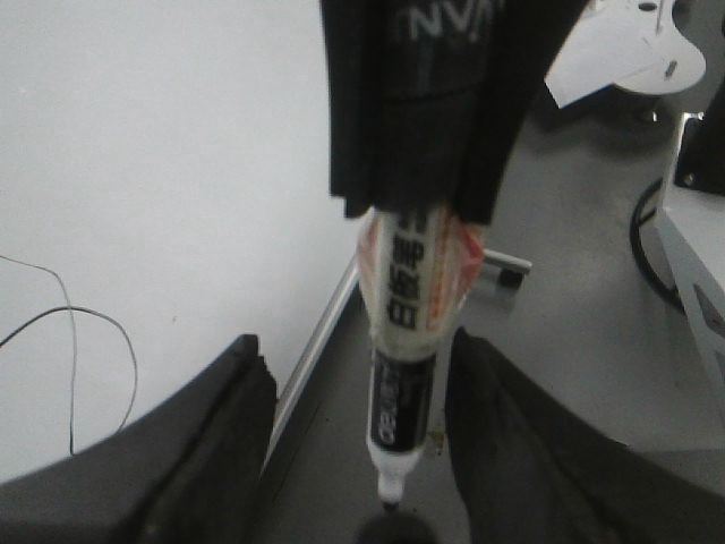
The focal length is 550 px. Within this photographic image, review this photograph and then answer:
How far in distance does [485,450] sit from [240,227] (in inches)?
14.63

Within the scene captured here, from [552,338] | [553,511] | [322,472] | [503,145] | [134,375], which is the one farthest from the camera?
[552,338]

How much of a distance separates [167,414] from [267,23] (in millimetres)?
430

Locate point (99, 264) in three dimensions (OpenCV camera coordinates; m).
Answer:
(-0.173, 0.012, 0.367)

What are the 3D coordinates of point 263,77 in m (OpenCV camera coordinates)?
(-0.082, -0.139, 0.458)

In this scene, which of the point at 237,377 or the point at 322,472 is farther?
the point at 322,472

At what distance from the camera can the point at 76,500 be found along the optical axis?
0.065 metres

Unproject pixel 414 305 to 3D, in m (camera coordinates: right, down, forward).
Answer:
(0.010, 0.011, 0.108)

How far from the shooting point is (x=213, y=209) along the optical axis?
426 millimetres

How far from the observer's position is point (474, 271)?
11.4cm

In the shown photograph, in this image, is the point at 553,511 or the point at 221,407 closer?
the point at 553,511

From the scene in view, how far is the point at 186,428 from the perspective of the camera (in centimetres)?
8.5

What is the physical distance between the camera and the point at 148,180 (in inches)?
15.38

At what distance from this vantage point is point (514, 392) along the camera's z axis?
0.091 m

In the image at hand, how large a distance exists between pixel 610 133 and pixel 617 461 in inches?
69.58

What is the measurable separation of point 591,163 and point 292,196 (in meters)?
1.340

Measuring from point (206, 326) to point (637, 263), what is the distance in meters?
1.266

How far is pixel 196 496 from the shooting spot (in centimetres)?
7.8

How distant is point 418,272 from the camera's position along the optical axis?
0.341 feet

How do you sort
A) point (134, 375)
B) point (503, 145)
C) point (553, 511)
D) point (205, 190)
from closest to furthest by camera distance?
point (553, 511) < point (503, 145) < point (134, 375) < point (205, 190)

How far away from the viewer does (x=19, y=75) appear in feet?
1.100

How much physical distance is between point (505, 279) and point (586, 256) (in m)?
0.216
